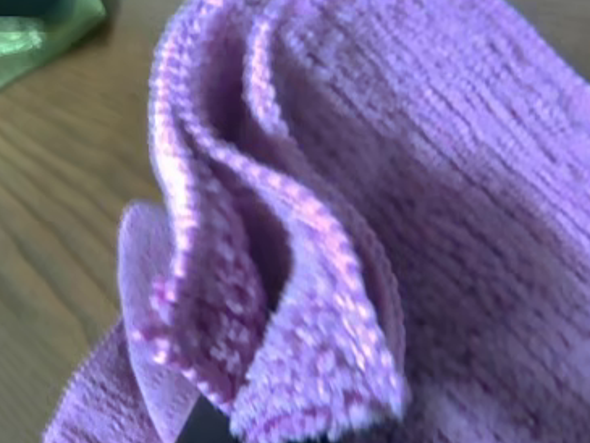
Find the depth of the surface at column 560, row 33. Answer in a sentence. The estimated depth of the surface at column 560, row 33 from the camera is 18.3 cm.
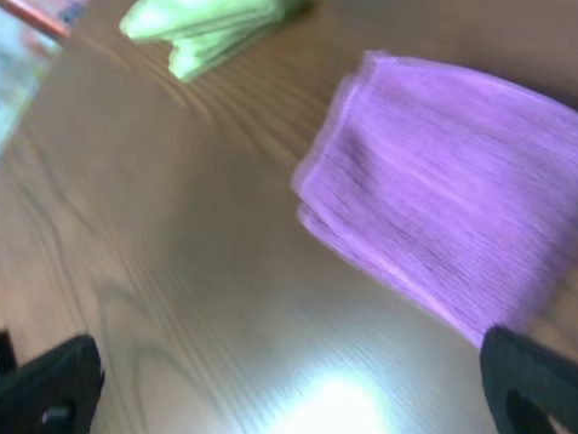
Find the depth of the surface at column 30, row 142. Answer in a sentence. The estimated depth of the surface at column 30, row 142 from the camera is 65.3 cm.
